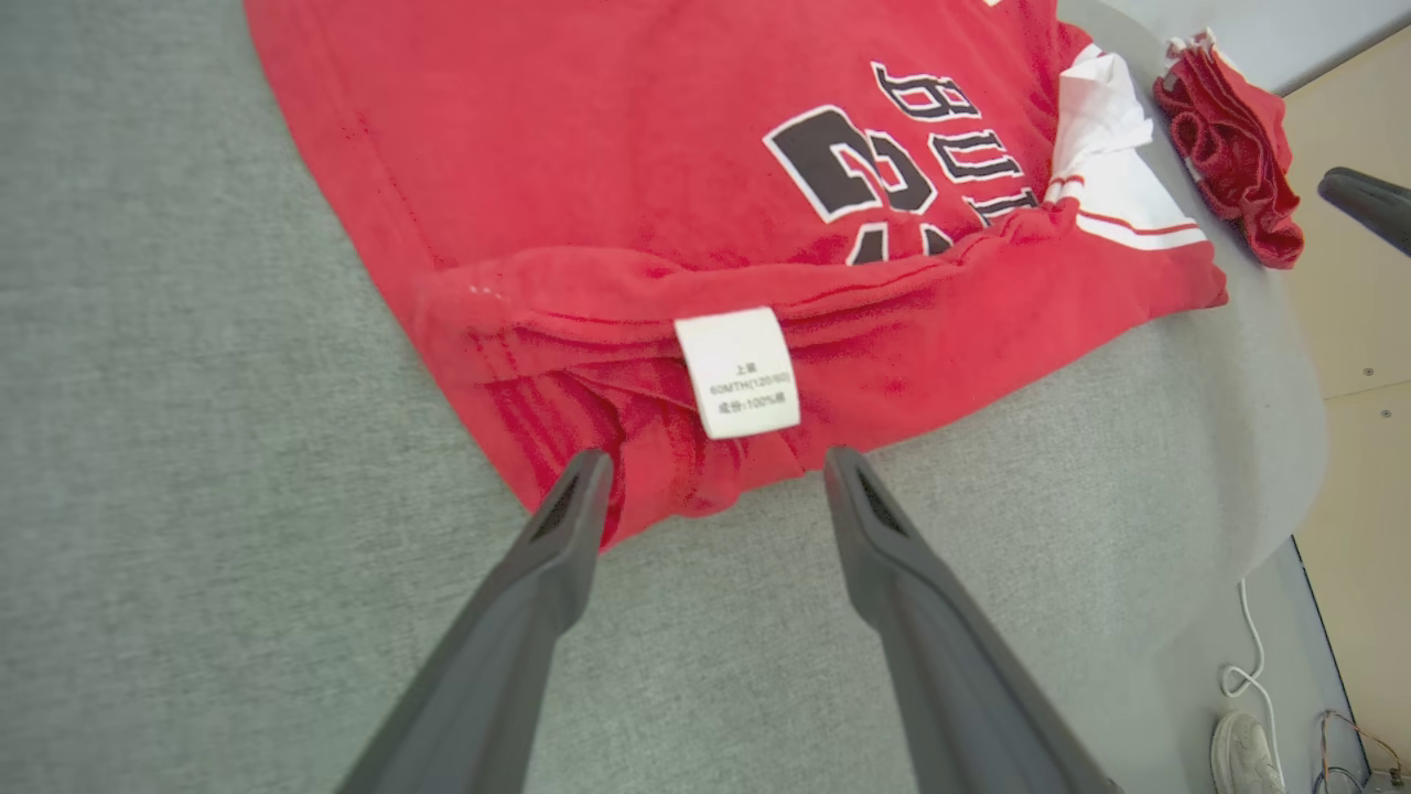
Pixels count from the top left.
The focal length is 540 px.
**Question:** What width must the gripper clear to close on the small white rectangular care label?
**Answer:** 25 mm

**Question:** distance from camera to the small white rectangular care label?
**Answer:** 126 mm

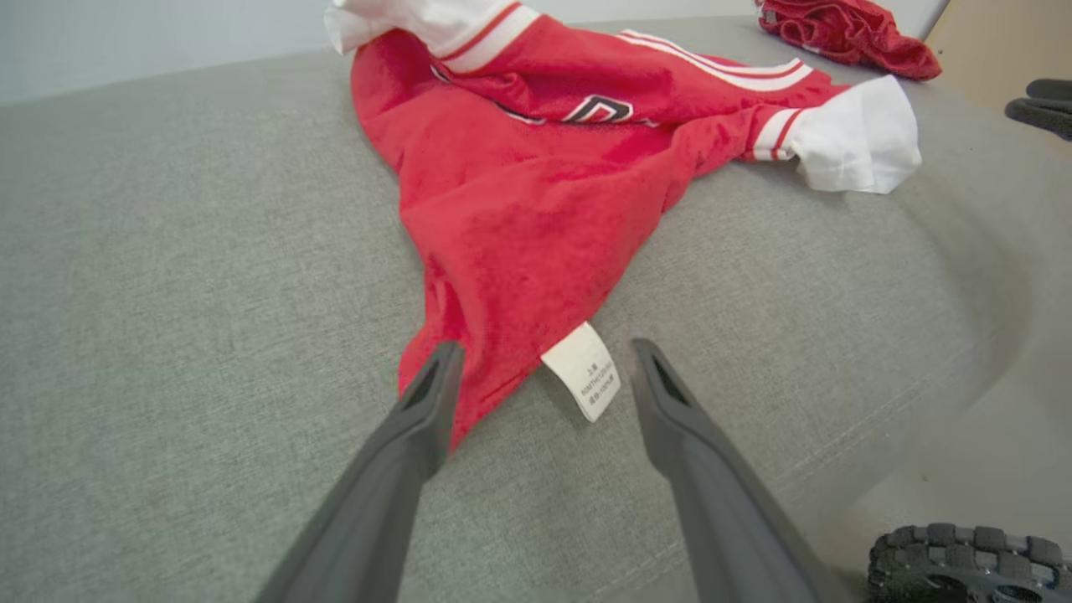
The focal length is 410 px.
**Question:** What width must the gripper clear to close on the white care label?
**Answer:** 31 mm

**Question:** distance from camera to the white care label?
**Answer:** 155 mm

